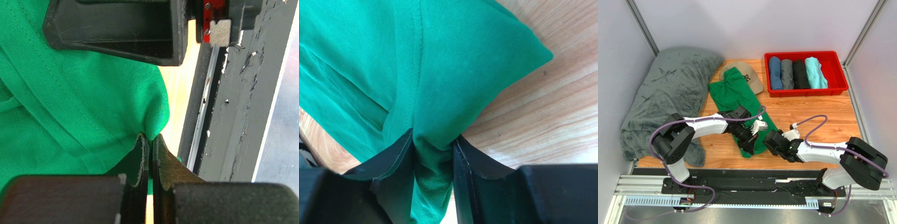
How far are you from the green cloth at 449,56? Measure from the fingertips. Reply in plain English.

From the fingertips, the distance to the green cloth at 449,56 comes to 6 cm.

